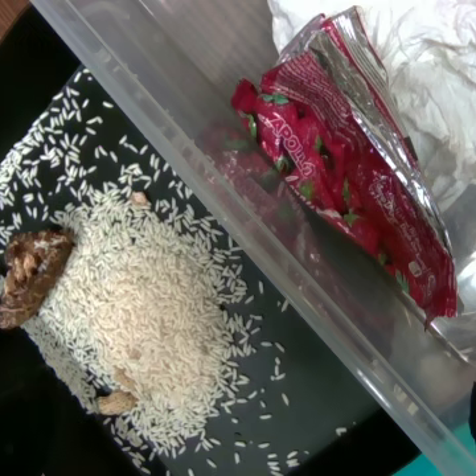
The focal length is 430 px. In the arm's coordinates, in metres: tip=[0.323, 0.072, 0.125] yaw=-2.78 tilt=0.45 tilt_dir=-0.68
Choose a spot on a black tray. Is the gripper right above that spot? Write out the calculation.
Black tray: at (31, 68)
Where the gripper would land: (324, 288)
Error right in the image ~ -0.157 m
Error up in the image ~ 0.113 m
Image right, in the arm's axes = (cos(yaw), sin(yaw)) = (cos(-2.78), sin(-2.78)) = (-0.935, -0.354)
Image up, in the arm's axes = (-sin(yaw), cos(yaw)) = (0.354, -0.935)
Move = error right * image right + error up * image up = -0.157 * (-0.935, -0.354) + 0.113 * (0.354, -0.935) = (0.187, -0.050) m
New position = tip + move = (0.323, 0.072) + (0.187, -0.050) = (0.510, 0.022) m
Distance to move = sqrt(0.187**2 + (-0.050)**2) = 0.194 m
Lined up (within 0.02 m)? 0.194 >= 0.02, so no
